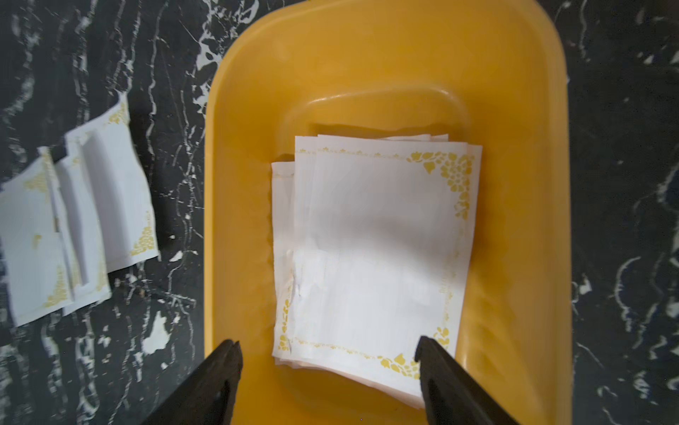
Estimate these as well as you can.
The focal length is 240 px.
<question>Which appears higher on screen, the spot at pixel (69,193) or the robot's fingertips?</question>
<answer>the spot at pixel (69,193)</answer>
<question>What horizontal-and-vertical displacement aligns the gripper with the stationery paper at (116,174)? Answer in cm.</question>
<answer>left: 19.9 cm and up: 2.1 cm</answer>
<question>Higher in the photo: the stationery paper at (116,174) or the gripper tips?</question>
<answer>the stationery paper at (116,174)</answer>
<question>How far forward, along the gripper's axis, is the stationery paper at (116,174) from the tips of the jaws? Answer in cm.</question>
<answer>14.8 cm</answer>
